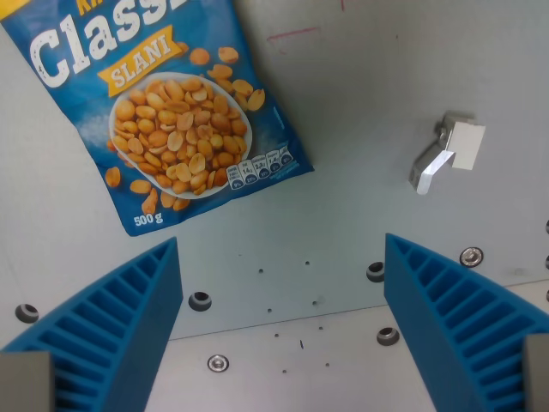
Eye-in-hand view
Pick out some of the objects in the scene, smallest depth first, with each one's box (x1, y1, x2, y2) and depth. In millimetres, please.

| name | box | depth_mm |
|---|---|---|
| blue peanut bag | [3, 0, 313, 236] | 316 |
| small metal bracket | [409, 113, 486, 195] | 345 |

